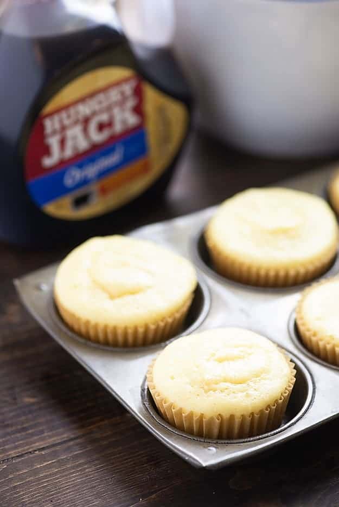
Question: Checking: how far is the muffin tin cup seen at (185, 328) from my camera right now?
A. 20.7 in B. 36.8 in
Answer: A. 20.7 in

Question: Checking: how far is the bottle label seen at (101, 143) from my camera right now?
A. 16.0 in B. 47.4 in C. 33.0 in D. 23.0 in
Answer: D. 23.0 in

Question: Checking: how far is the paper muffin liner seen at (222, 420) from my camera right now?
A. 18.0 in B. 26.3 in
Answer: A. 18.0 in

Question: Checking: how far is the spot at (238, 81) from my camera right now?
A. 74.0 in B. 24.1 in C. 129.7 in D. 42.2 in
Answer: B. 24.1 in

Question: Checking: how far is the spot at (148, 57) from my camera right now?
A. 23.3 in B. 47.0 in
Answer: A. 23.3 in

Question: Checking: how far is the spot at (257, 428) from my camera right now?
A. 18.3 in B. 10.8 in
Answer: A. 18.3 in

